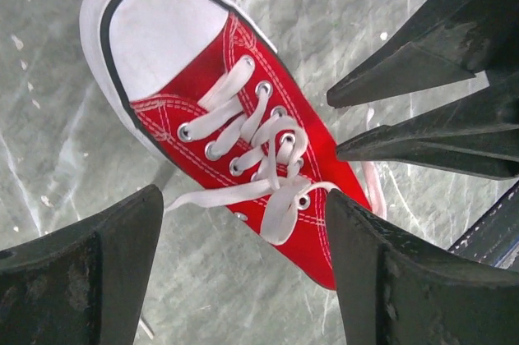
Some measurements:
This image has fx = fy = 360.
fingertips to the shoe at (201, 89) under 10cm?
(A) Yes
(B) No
A
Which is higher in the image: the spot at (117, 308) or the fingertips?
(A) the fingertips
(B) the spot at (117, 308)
A
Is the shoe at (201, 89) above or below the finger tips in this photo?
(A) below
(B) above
B
